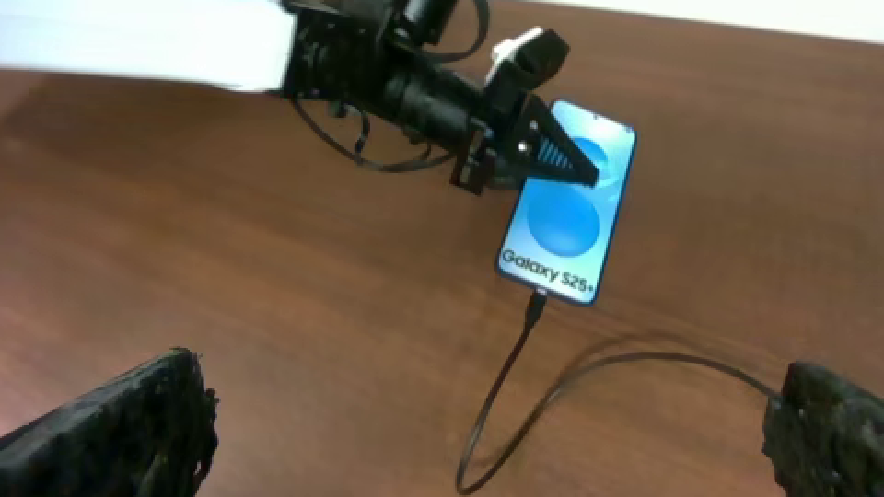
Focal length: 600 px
What distance is the phone at (551,256) from the robot's fingertips?
[a] 33.6 centimetres
[b] 15.3 centimetres
Answer:
a
